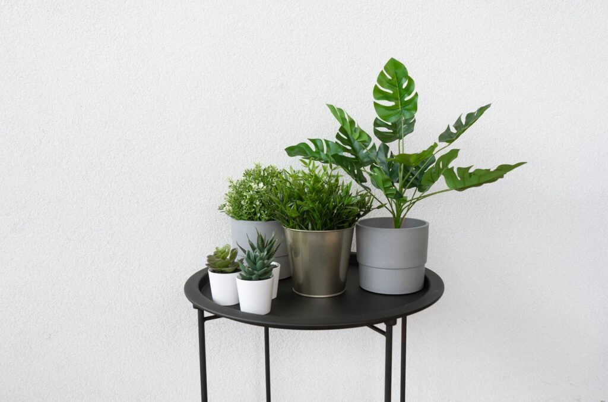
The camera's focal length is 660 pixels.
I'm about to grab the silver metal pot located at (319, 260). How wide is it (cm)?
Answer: About 11.6cm across.
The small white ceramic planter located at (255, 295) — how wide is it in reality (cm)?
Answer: I'd estimate 6.5cm.
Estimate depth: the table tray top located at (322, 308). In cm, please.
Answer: I'd say 112.6cm.
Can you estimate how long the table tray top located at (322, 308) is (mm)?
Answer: Roughly 419mm.
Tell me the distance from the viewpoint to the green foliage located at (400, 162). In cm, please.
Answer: Somewhere near 113.2cm.
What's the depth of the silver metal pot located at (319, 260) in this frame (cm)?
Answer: 116.3cm from the camera.
